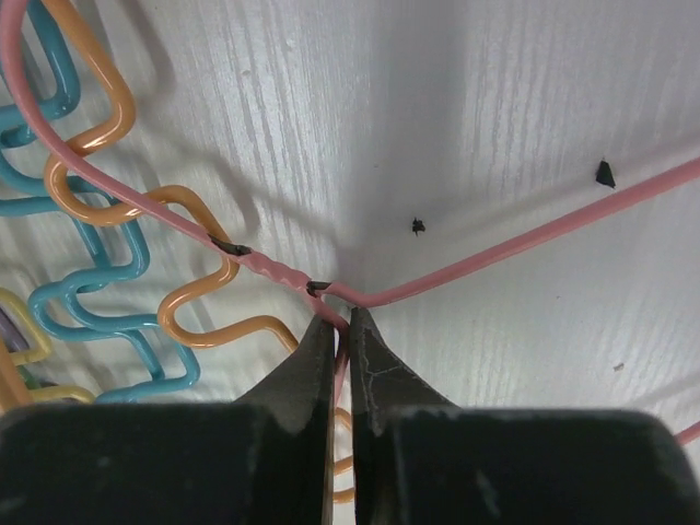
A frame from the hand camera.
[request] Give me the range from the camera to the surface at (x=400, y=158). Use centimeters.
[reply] Looks like 12.2 cm.
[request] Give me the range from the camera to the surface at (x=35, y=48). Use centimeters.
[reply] Looks like 11.0 cm.
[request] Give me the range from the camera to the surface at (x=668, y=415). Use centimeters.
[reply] Looks like 16.4 cm.
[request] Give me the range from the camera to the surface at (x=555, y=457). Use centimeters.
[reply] Looks like 3.2 cm.
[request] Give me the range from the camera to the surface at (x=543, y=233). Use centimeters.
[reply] Looks like 13.0 cm.
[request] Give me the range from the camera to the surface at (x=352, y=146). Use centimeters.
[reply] Looks like 12.2 cm.
